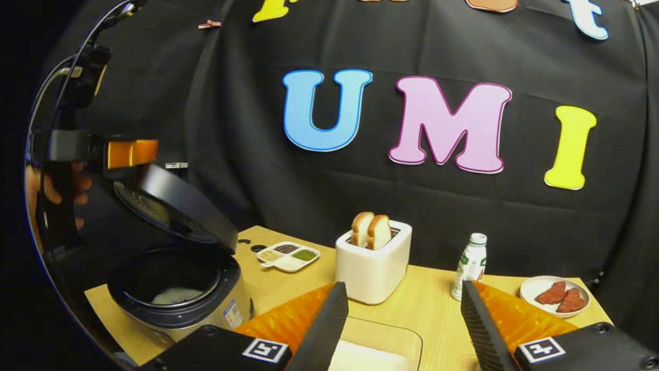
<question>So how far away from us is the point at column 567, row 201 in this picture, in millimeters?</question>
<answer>564 millimeters</answer>
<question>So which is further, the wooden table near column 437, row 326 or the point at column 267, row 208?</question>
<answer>The point at column 267, row 208</answer>
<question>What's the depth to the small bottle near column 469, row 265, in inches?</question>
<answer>20.0 inches</answer>
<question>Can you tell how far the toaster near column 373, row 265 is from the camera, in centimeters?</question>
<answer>51.9 centimeters</answer>
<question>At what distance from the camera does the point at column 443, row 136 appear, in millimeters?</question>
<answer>709 millimeters</answer>
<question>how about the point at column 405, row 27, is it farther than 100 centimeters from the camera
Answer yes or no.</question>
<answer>No</answer>
